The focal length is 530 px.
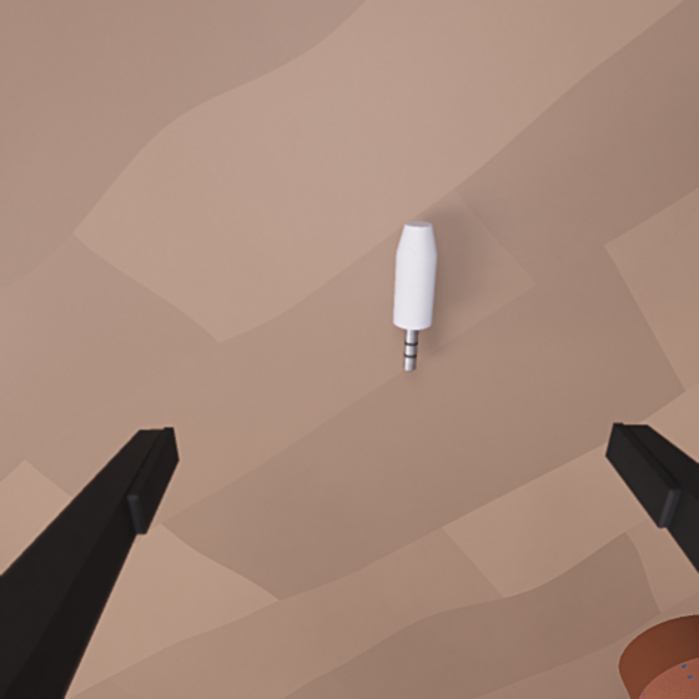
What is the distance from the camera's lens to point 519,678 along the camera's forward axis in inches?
8.23

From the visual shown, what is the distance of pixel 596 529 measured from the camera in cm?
17.5

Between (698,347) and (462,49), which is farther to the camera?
(698,347)

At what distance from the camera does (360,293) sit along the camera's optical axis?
0.139m

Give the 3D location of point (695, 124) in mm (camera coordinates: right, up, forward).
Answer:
(79, 51, 121)

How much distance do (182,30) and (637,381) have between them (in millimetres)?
145

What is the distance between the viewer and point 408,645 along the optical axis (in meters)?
0.201

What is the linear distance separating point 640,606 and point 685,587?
17mm

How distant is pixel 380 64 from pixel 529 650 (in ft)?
0.679

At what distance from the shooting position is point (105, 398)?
0.504 feet

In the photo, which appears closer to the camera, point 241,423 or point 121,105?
point 121,105

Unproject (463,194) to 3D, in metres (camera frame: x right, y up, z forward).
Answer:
(0.028, 0.038, 0.128)

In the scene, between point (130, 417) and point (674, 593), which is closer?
point (130, 417)

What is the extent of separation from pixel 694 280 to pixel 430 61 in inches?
3.44

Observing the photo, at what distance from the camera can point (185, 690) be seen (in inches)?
8.43

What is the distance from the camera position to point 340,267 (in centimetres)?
13.6

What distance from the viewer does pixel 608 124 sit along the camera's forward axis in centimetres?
12.1
